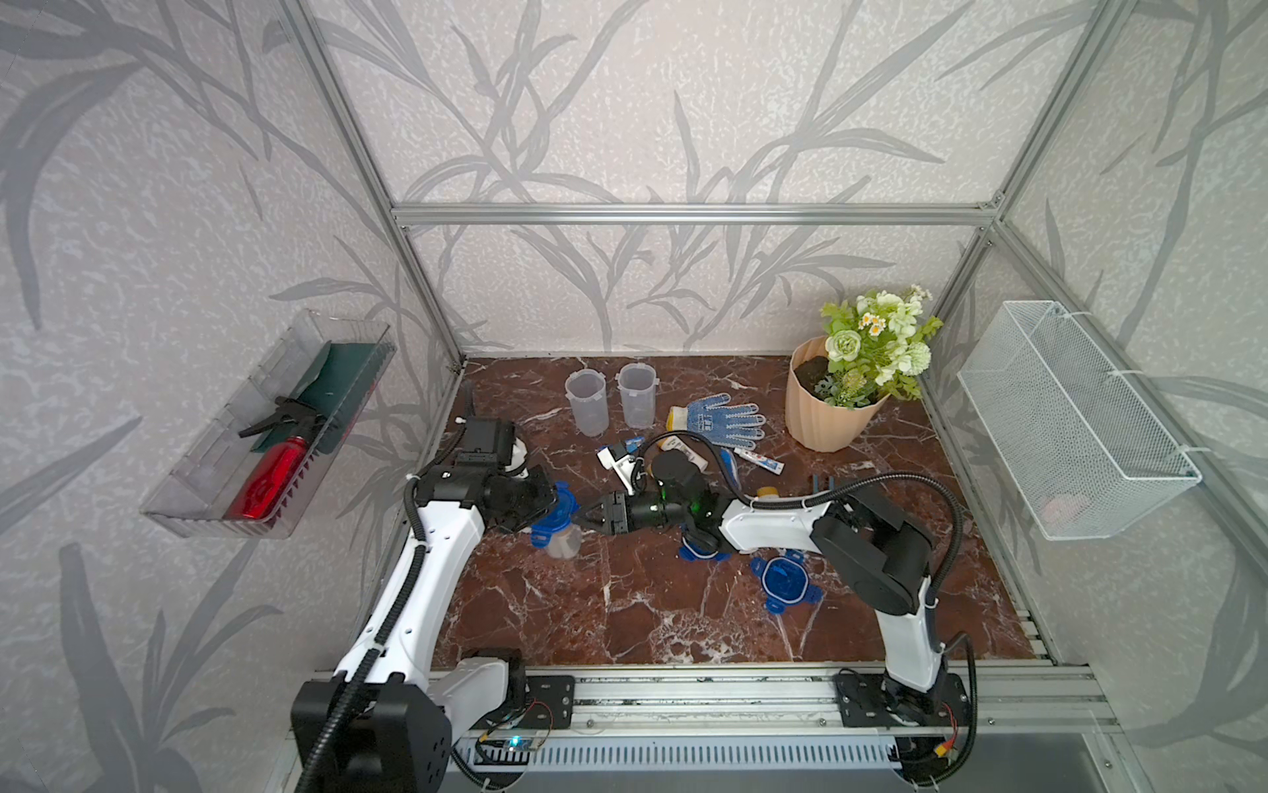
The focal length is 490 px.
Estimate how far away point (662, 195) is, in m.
0.957
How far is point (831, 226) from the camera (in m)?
1.013
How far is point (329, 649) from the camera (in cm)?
81.5
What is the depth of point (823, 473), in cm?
101.8
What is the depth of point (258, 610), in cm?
68.3
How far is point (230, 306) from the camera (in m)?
0.633
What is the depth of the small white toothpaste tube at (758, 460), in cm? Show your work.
Endpoints: (733, 451), (784, 470)
Physical size ≈ 11.4 cm
Size in pixels = √((784 − 733)² + (470 − 451)²) = 54 px
Distance from the camera = focal length × physical size / size in pixels = 490 × 11.4 / 54 = 103.4 cm
